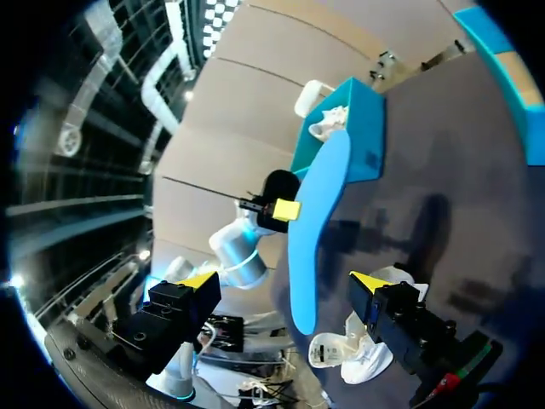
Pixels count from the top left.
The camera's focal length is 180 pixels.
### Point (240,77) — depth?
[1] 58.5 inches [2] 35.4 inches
[1] 58.5 inches

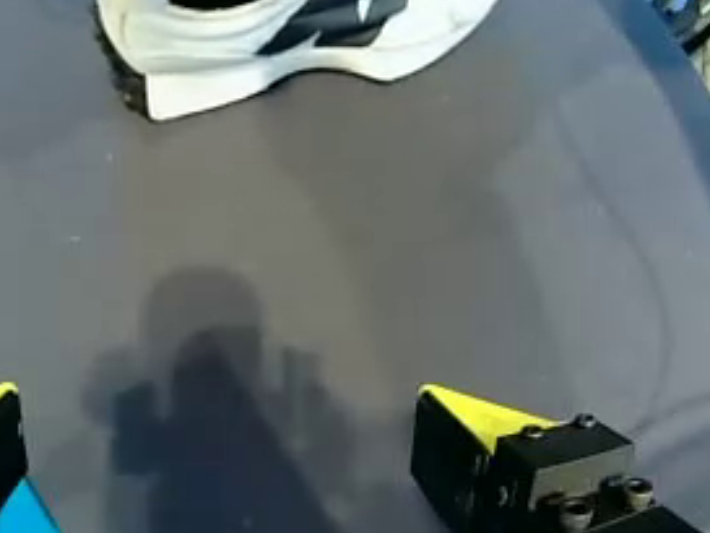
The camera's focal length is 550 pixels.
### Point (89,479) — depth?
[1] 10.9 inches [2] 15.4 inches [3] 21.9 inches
[1] 10.9 inches

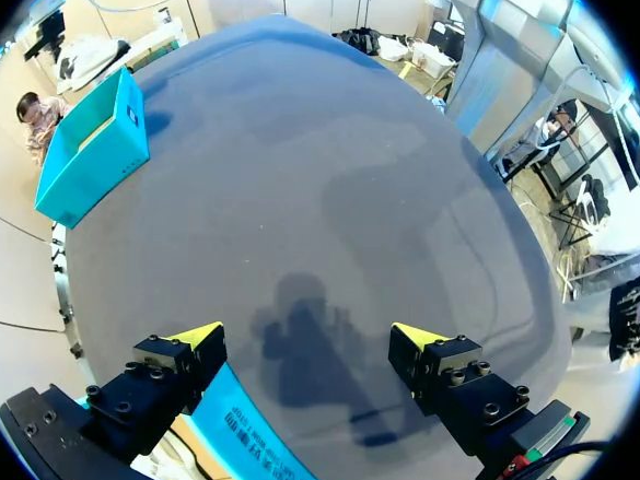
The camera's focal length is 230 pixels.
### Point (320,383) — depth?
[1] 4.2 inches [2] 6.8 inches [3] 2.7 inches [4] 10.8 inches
[4] 10.8 inches

